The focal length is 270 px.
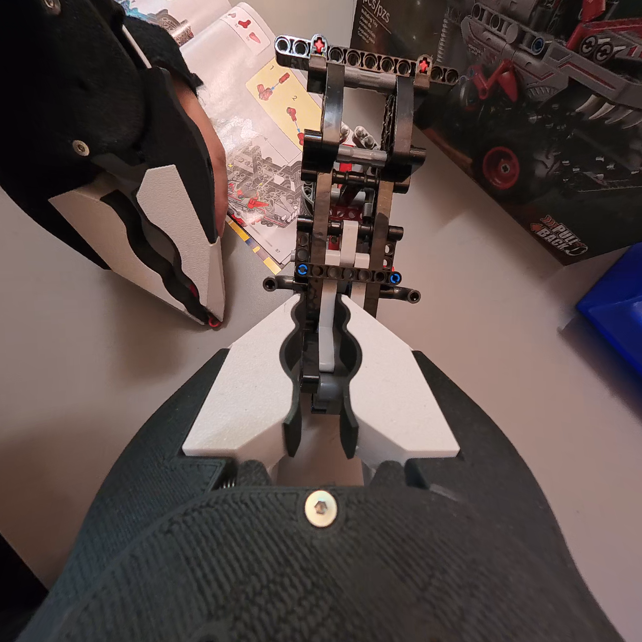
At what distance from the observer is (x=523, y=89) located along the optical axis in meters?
0.166

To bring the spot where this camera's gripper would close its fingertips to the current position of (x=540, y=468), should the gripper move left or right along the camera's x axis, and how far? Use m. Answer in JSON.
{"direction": "right", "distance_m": 0.173}

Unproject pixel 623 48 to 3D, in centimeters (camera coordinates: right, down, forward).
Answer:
(14.4, -13.0, 12.8)

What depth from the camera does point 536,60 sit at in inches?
5.99

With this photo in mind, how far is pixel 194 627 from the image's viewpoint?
3.7 cm

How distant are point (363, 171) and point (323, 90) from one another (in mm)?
41

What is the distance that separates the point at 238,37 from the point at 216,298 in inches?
8.25

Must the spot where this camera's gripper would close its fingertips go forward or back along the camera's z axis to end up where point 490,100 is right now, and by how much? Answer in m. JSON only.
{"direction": "forward", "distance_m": 0.029}

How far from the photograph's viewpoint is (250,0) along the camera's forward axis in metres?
0.239

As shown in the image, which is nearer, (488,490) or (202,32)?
(488,490)

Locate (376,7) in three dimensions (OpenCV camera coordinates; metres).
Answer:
(0.040, -0.222, 0.191)

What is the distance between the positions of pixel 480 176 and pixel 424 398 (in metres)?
0.233

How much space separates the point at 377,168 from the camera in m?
0.139

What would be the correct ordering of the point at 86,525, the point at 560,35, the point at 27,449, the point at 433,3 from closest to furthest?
the point at 86,525 < the point at 560,35 < the point at 433,3 < the point at 27,449

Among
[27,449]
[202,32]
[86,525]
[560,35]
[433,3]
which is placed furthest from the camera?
[202,32]

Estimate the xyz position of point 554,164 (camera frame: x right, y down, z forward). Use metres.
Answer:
(0.158, -0.106, 0.182)

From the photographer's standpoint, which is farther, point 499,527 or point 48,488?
point 48,488

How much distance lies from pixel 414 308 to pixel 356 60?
0.517ft

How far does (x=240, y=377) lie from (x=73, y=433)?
195mm

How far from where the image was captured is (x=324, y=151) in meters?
0.121

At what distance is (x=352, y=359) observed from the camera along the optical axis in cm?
10.3

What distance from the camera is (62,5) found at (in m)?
0.091

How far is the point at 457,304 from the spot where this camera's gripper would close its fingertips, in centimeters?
13.3

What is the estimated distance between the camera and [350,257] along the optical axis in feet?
0.468

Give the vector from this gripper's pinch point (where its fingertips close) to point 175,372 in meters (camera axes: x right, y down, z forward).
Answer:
(-0.109, 0.053, 0.048)

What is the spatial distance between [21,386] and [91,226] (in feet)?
0.473
